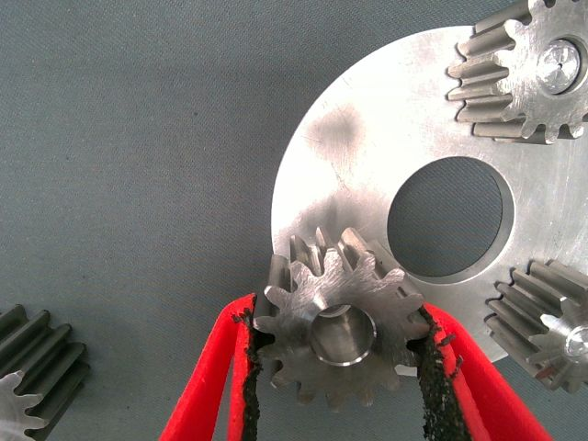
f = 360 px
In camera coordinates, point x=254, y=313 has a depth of 0.08 m.
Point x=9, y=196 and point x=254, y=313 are 0.11 m apart.
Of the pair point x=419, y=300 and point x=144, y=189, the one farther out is point x=144, y=189.
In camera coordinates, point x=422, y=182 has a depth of 0.14 m.
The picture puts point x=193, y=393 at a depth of 0.06 m.
